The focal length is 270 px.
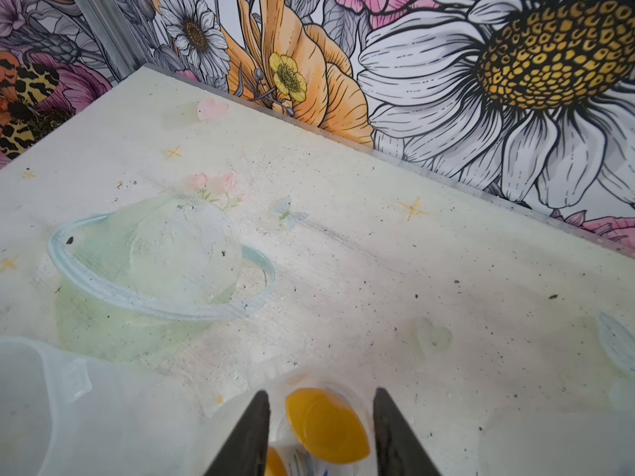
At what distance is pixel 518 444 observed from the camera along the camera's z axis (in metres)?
0.200

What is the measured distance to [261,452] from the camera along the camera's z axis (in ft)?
0.254

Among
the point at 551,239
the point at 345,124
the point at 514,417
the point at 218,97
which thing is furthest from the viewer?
the point at 218,97

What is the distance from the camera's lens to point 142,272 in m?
0.289

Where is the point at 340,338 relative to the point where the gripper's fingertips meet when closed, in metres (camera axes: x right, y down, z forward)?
(0.020, 0.033, 0.152)

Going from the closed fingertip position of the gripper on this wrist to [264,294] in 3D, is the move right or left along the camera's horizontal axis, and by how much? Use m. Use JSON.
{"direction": "left", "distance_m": 0.055}

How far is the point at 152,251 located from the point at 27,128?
36.5 centimetres

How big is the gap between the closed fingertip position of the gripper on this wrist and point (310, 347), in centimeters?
15.5

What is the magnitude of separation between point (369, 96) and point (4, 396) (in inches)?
18.38

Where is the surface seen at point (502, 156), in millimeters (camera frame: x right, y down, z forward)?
(206, -85, 300)

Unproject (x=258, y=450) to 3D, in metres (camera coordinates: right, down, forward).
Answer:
(-0.017, 0.057, 0.075)

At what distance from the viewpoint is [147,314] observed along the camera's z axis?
266mm

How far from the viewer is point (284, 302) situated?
264 mm

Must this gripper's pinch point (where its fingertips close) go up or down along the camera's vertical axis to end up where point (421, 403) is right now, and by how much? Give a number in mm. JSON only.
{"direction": "down", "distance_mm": 74}

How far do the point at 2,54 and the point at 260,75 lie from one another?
1.204 feet

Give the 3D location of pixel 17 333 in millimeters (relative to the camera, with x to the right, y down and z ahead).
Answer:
(-299, 89, 264)

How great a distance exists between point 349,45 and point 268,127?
0.487 ft

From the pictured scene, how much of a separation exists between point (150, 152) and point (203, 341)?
0.273 m

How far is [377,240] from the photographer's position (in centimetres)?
29.3

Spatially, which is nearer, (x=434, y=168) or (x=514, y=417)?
(x=514, y=417)

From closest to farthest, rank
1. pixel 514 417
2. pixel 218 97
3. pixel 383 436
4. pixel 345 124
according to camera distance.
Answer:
1. pixel 383 436
2. pixel 514 417
3. pixel 345 124
4. pixel 218 97

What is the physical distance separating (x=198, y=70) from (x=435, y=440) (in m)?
0.576

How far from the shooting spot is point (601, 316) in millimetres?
242

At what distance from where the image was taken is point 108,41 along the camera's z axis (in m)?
0.484

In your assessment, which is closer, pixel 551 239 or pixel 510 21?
pixel 510 21

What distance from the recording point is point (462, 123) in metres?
0.299

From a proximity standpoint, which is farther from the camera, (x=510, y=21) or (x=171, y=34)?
(x=171, y=34)
